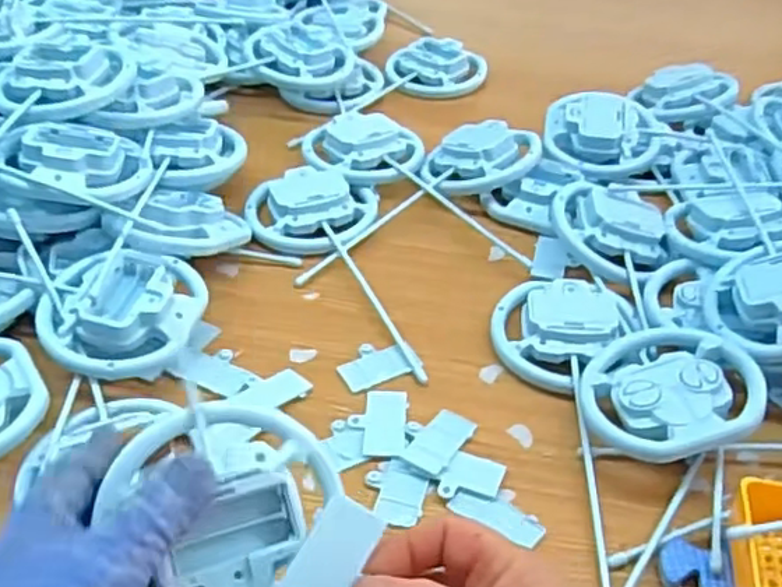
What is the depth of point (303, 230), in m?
0.579
